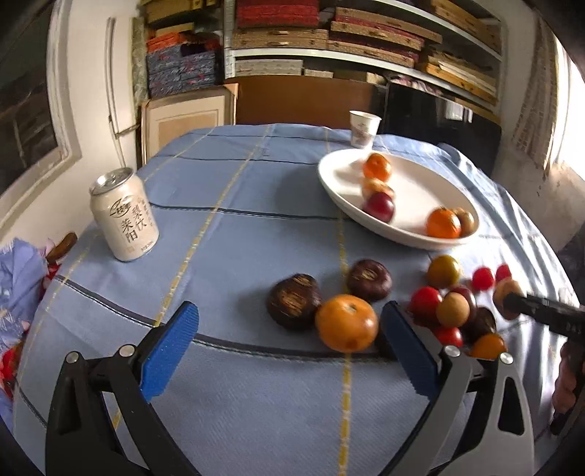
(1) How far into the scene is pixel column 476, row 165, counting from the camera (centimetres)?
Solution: roughly 111.0 cm
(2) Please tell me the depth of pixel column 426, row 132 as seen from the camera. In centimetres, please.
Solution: roughly 105.8 cm
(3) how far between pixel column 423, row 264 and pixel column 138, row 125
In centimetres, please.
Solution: roughly 167.6 cm
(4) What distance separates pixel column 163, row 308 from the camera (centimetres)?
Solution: roughly 17.2 cm
